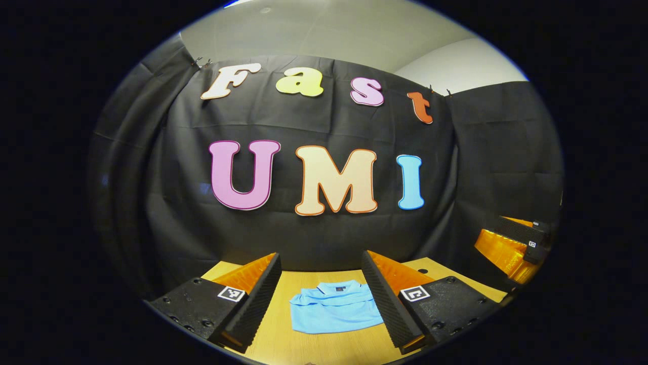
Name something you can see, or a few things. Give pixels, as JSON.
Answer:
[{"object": "light blue polo shirt", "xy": [334, 309]}, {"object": "wooden table", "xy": [283, 344]}]

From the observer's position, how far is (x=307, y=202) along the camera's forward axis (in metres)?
0.597

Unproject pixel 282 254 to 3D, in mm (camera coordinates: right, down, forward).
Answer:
(-170, 320, 590)

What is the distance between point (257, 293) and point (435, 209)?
90.9 cm

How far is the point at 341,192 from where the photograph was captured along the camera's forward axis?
0.623m

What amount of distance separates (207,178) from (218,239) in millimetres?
294

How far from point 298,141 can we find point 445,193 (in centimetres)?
84.3

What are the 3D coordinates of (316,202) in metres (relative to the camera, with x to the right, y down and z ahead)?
(-0.027, 0.070, 0.602)

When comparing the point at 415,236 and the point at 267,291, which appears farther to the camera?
the point at 415,236

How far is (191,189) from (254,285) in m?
0.691

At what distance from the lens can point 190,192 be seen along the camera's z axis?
0.525m

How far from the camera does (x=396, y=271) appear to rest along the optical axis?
98mm

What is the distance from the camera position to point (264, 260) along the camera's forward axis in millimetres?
124

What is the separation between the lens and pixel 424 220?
0.685 m

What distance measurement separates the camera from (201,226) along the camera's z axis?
0.534 metres

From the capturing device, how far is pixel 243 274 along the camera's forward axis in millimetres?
95

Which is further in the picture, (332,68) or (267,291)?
(332,68)

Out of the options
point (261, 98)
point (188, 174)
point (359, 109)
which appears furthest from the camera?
point (359, 109)
